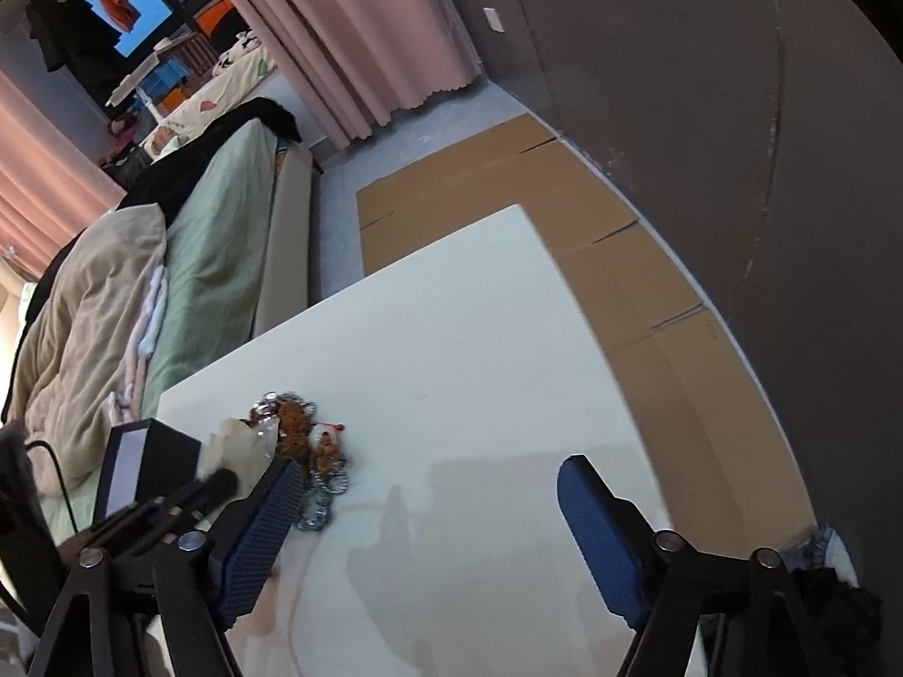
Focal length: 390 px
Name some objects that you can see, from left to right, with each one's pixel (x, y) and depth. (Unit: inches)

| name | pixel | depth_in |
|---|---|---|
| black box | [144, 460] | 9.9 |
| black blanket | [168, 183] | 34.3 |
| bed | [236, 254] | 27.4 |
| bed | [237, 83] | 46.0 |
| brown plush keychain | [317, 447] | 9.1 |
| brown cardboard sheet | [729, 480] | 17.6 |

